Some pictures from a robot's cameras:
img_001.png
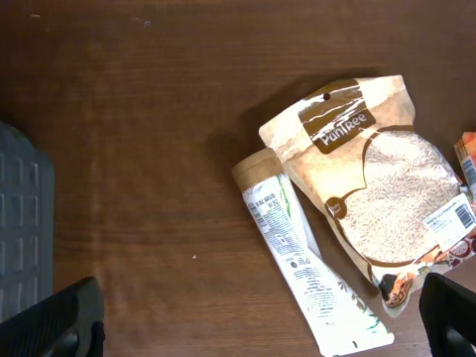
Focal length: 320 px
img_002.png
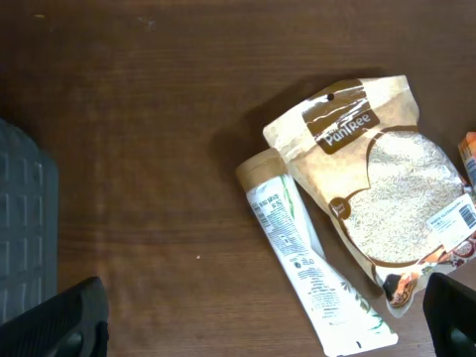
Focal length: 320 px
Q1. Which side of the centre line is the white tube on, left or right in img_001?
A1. right

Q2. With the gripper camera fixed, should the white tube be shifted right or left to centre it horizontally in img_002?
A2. left

